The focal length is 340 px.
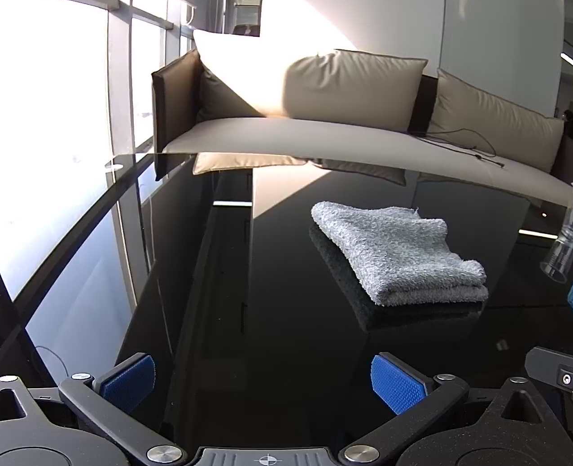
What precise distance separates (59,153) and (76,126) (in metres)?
0.261

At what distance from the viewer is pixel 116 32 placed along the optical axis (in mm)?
1721

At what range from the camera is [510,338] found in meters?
0.219

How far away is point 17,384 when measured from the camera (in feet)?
0.226

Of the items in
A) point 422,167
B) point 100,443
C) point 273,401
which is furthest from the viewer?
point 422,167

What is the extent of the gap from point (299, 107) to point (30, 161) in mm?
1198

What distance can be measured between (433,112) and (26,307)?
1.743m

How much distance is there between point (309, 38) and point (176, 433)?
170.3cm

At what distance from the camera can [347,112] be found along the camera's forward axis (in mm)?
1304

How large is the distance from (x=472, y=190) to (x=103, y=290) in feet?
2.022

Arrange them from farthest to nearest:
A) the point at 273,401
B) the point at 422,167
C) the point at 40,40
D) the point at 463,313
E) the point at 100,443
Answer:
the point at 40,40, the point at 422,167, the point at 463,313, the point at 273,401, the point at 100,443

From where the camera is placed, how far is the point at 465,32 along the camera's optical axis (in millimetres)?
1423

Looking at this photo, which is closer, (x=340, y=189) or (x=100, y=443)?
(x=100, y=443)

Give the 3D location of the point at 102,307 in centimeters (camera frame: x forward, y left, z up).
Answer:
(22.0, 13.7, -5.3)

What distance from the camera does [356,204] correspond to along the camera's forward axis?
42.6cm

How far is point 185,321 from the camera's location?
0.213 m

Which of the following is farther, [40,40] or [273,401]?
[40,40]

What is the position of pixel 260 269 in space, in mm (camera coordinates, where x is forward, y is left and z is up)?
(274, 22, -30)

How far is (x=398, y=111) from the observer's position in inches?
53.30

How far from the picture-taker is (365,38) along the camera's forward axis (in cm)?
145.4

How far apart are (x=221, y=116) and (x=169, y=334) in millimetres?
1251

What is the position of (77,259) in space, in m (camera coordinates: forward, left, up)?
(0.273, 0.196, -0.020)

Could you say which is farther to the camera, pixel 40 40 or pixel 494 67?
pixel 494 67
